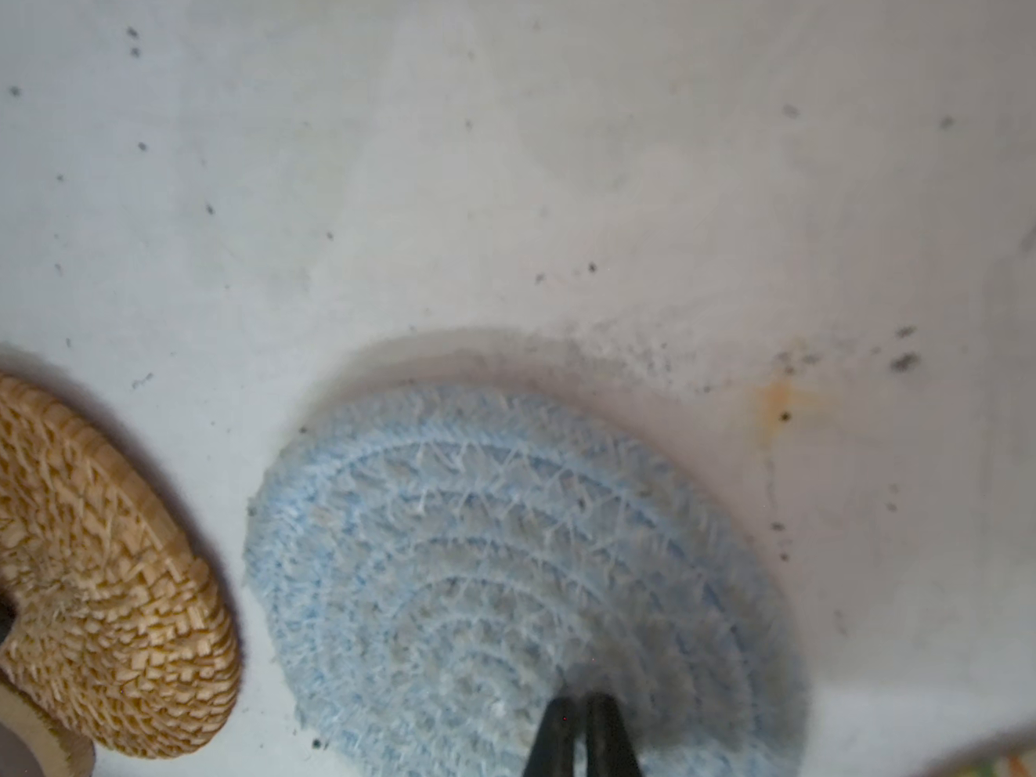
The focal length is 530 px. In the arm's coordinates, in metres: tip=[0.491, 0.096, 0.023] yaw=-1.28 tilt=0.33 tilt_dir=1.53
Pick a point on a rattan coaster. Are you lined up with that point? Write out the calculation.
Rattan coaster: at (37, 518)
Going straight down, the gripper lands at: (584, 693)
Gap right in the picture ≈ -0.132 m
Gap up in the picture ≈ 0.018 m
Picture right, in the arm's axes = (cos(yaw), sin(yaw)) = (cos(-1.28), sin(-1.28)) = (0.287, -0.958)
Picture up, in the arm's axes = (-sin(yaw), cos(yaw)) = (0.958, 0.287)
Move = gap right · picture right + gap up · picture up = -0.132 · (0.287, -0.958) + 0.018 · (0.958, 0.287) = (-0.021, 0.132) m
Goal = tip + move = (0.491, 0.096) + (-0.021, 0.132) = (0.470, 0.228) m
Distance to move = √((-0.021)² + 0.132²) = 0.134 m
Lined up (within 0.02 m)? 0.134 ≥ 0.02, so no
